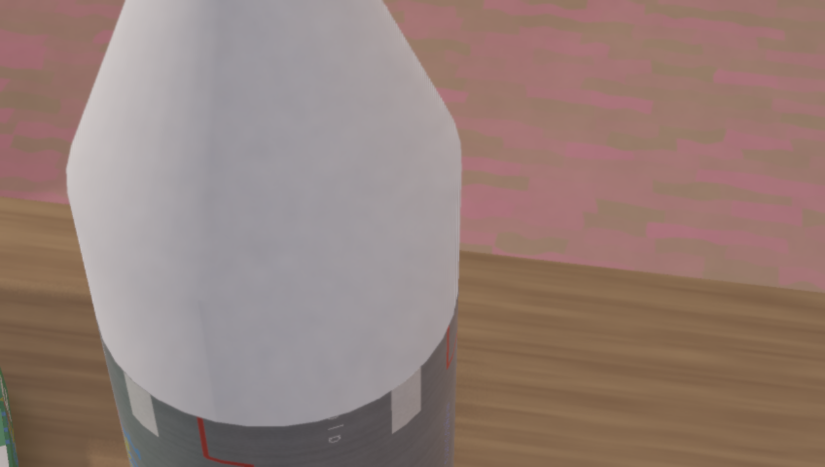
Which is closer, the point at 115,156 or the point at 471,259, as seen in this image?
the point at 115,156

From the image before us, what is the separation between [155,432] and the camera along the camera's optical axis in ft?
1.05

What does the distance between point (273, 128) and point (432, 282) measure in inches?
2.05

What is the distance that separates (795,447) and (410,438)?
7.76 inches

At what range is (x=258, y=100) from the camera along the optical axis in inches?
10.32

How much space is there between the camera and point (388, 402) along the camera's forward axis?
31.1cm

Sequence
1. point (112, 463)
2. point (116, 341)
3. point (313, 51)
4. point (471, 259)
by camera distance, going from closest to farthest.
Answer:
point (313, 51)
point (116, 341)
point (112, 463)
point (471, 259)

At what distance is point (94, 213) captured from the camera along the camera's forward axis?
285 mm

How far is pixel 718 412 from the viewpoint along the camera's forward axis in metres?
0.49

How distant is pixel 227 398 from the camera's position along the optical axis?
29.8 centimetres

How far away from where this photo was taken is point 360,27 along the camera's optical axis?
0.27 m

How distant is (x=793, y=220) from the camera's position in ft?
5.55

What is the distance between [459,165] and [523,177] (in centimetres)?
144.4

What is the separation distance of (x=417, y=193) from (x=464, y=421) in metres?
0.21

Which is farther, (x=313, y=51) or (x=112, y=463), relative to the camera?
(x=112, y=463)

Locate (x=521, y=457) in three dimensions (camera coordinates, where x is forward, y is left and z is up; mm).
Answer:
(480, -33, -69)

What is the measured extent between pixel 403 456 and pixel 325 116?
3.60 inches

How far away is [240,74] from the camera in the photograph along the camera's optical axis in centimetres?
26.0

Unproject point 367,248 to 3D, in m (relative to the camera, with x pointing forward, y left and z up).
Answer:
(0.279, 0.008, -0.003)

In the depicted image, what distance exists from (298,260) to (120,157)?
0.04 m

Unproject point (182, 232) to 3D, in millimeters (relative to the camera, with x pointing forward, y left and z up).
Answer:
(274, 40, 0)

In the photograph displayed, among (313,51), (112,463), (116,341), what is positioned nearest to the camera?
(313,51)
